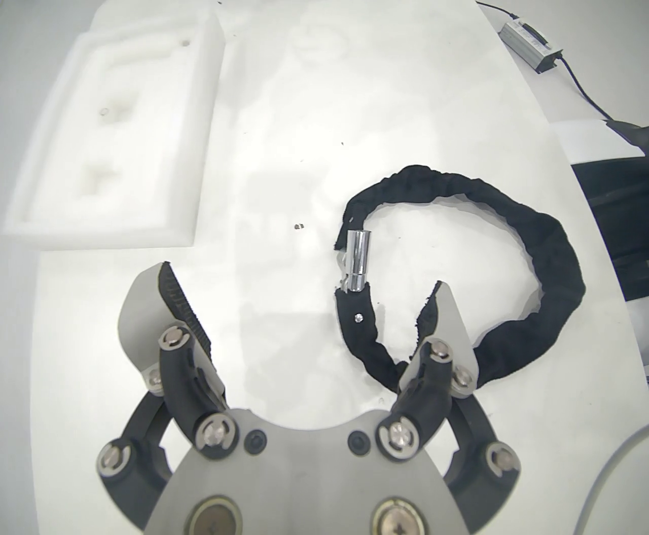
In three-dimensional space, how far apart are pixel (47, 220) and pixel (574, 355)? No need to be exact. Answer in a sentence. The real-world distance between pixel (47, 220) and pixel (574, 355) is approximately 51 centimetres.
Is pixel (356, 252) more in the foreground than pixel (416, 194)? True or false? True.
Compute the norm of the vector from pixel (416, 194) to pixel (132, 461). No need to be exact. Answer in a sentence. The vector from pixel (416, 194) to pixel (132, 461) has a length of 25 centimetres.
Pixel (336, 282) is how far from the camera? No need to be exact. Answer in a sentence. As far as I can tell, pixel (336, 282) is 22 centimetres from the camera.
